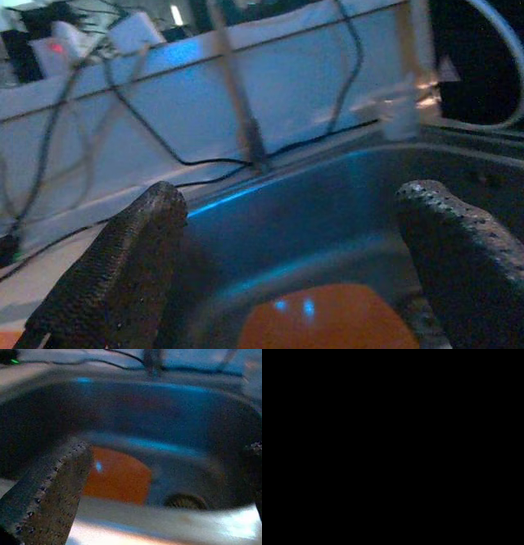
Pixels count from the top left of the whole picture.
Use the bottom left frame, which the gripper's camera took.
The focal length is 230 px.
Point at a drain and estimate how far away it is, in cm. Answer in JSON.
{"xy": [182, 500], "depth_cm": 46.2}
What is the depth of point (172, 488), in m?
0.488
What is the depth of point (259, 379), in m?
0.432
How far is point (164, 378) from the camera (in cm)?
54.2
